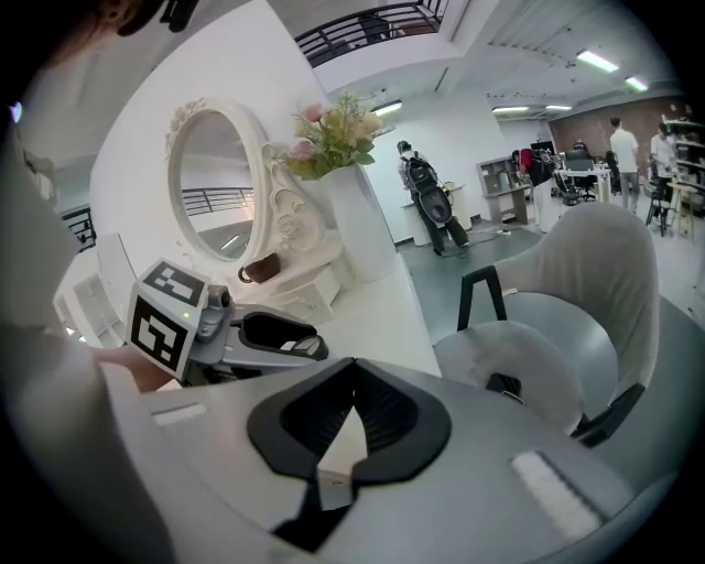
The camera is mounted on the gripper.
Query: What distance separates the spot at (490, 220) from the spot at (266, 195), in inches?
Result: 141.4
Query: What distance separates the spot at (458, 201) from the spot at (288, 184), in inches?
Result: 123.9
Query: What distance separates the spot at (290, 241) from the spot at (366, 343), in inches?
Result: 14.3
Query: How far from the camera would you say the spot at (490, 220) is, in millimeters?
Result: 2523
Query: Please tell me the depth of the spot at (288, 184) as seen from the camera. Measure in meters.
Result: 0.382
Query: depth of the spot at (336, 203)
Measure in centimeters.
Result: 32.1
